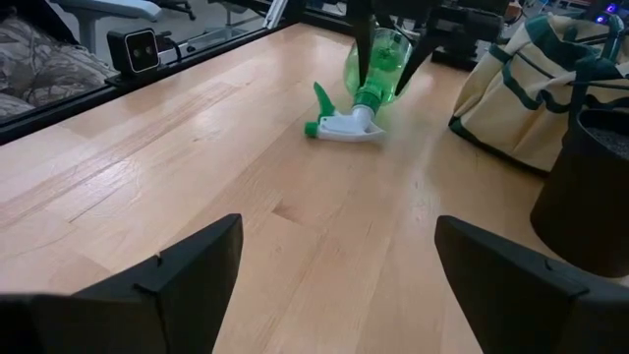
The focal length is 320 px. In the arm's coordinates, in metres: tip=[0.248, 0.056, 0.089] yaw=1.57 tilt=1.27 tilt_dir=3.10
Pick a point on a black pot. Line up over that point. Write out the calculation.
Black pot: at (590, 187)
Going straight down, the gripper lands: below the image
Offset right in the image ≈ 0.195 m
Offset up in the image ≈ 0.099 m
Image right, in the arm's axes = (cos(yaw), sin(yaw)) = (cos(1.57), sin(1.57)) = (0.001, 1.000)
Image up, in the arm's axes = (-sin(yaw), cos(yaw)) = (-1.000, 0.001)
Move = offset right × image right + offset up × image up = 0.195 × (0.001, 1.000) + 0.099 × (-1.000, 0.001) = (-0.099, 0.195) m
New position = tip + move = (0.248, 0.056) + (-0.099, 0.195) = (0.149, 0.251) m
Length of the move = √((-0.099)² + 0.195²) = 0.219 m
Lined up before the move (within 0.02 m)? 0.219 ≥ 0.02, so no
